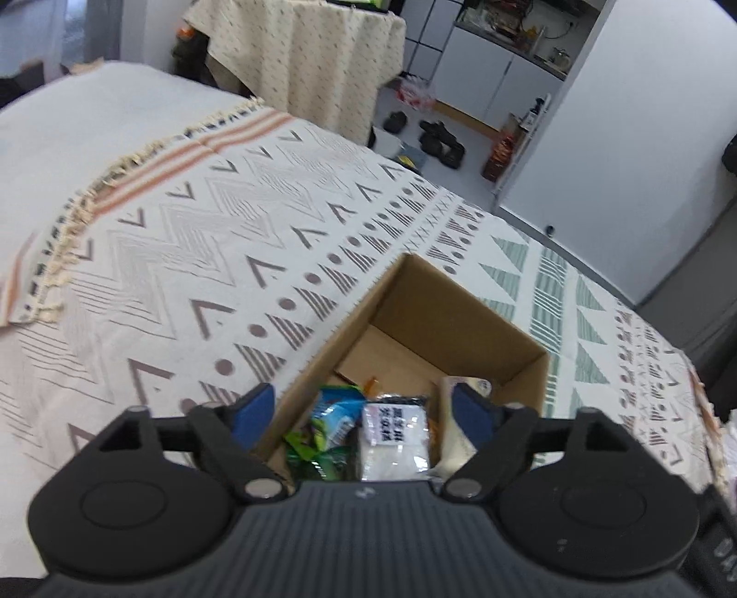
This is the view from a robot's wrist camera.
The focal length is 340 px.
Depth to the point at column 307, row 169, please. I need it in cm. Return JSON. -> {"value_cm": 50}
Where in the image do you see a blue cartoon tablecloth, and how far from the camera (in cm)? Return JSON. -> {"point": null, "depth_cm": null}
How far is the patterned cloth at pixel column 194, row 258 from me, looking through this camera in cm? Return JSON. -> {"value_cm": 33}
